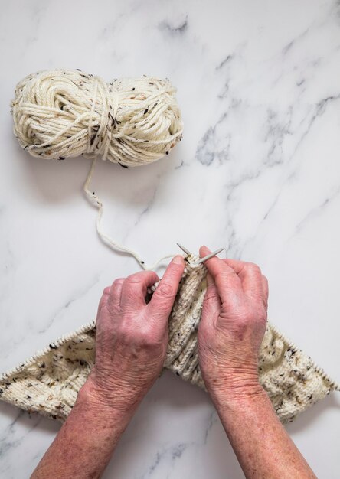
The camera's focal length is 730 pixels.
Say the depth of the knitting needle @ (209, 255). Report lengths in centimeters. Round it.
76 cm from the camera.

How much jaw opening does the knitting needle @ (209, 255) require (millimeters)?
It's about 4 mm across.

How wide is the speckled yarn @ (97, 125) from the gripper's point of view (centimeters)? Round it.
Looks like 17 cm.

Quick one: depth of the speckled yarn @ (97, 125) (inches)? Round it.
The speckled yarn @ (97, 125) sits about 30 in away.

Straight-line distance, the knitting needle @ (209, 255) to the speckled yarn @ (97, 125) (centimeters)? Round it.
roughly 18 cm

